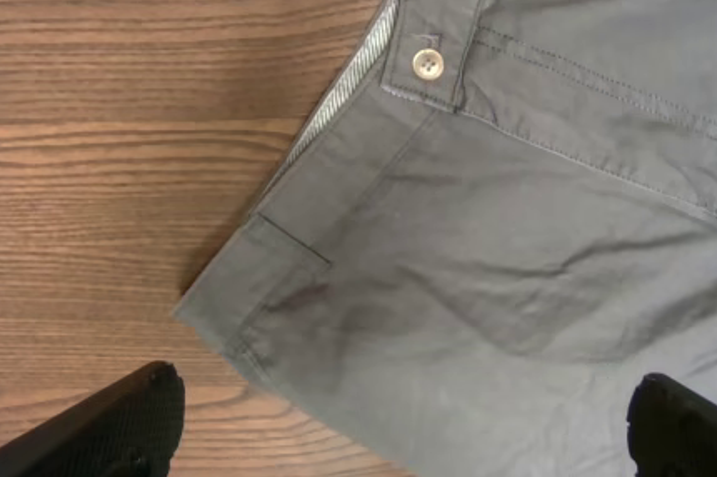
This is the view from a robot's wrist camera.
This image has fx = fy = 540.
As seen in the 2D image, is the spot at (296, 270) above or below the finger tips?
above

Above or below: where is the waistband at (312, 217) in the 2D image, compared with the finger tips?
above

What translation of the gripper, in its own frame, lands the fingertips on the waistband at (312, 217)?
54 mm to the left; 68 mm down; 194 mm forward

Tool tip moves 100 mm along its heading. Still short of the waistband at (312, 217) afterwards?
yes

